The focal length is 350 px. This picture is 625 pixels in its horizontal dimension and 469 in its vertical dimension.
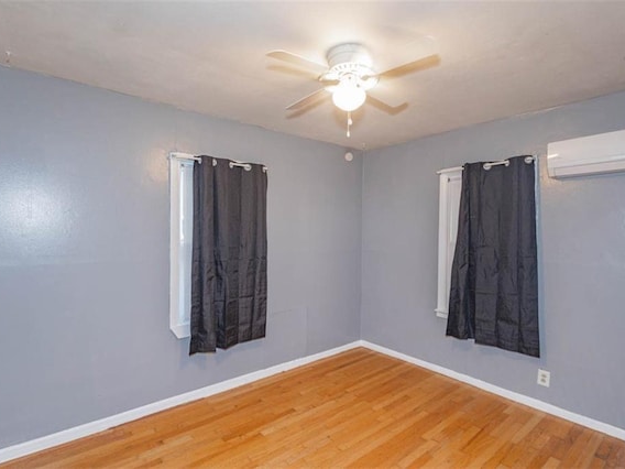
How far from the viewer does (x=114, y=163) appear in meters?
2.55

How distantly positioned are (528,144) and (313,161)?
1999 millimetres

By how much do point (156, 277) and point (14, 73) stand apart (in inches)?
61.8

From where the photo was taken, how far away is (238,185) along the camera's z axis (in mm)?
3085

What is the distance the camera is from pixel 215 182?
2.93m

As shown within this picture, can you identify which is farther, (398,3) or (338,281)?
(338,281)

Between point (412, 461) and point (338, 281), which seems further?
point (338, 281)

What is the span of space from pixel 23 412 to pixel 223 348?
131 centimetres

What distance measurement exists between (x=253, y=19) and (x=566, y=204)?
8.40 ft

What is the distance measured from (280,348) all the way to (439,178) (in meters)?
2.34

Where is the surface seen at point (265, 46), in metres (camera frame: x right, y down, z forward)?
(-0.25, -1.00, 1.88)

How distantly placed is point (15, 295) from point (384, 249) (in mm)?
3253

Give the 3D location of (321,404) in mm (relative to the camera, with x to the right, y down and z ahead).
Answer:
(78, 1391, 2880)

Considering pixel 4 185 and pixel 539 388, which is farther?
pixel 539 388

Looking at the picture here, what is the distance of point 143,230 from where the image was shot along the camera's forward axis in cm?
269

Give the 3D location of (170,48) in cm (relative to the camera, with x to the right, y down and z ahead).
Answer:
(-77, -101, 193)

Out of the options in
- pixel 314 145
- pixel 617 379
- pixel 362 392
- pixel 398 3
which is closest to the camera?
pixel 398 3

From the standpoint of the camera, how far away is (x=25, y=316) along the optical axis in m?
2.24

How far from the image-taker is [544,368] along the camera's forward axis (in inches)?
110

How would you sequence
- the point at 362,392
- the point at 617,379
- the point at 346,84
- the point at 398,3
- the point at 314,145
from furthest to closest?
the point at 314,145 > the point at 362,392 > the point at 617,379 > the point at 346,84 > the point at 398,3

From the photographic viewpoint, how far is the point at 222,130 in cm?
311

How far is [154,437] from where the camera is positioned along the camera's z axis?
2418 mm

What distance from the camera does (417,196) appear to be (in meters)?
3.73
